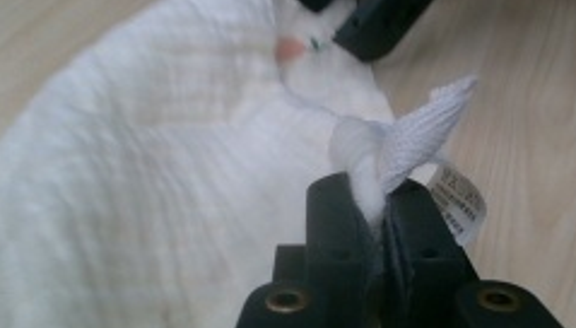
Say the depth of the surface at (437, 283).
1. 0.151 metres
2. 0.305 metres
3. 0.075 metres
3
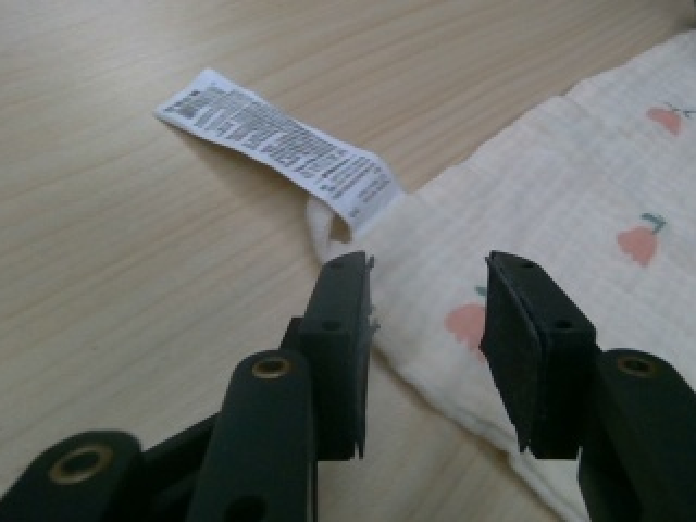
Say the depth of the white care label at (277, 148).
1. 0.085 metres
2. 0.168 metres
2
